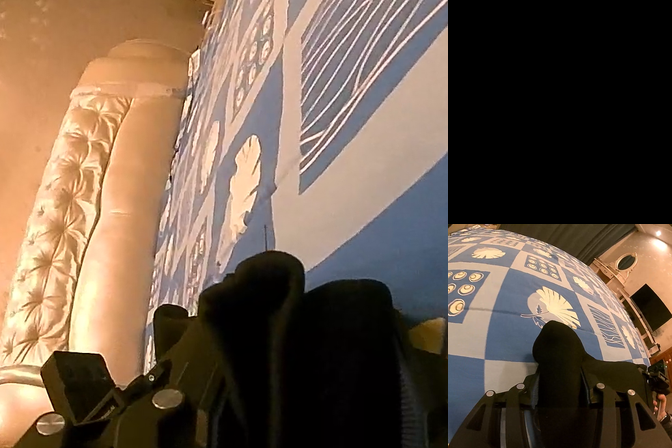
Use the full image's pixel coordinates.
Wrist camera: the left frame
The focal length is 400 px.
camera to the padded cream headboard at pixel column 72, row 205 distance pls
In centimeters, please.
Depth: 150.0 cm.
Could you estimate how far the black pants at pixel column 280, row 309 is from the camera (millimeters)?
Depth: 97 mm.
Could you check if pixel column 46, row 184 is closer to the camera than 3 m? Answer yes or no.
yes
